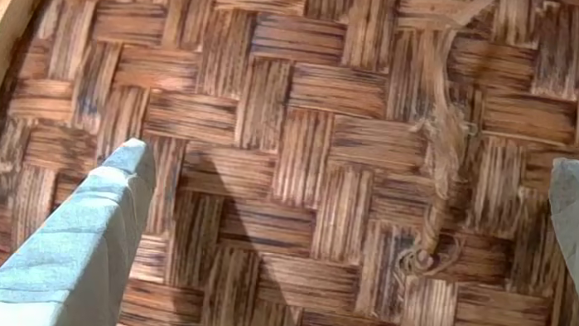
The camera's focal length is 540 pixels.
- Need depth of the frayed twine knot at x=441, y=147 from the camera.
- 13.8 centimeters
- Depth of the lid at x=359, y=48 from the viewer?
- 14.6 centimeters
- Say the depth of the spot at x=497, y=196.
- 13.5 centimeters
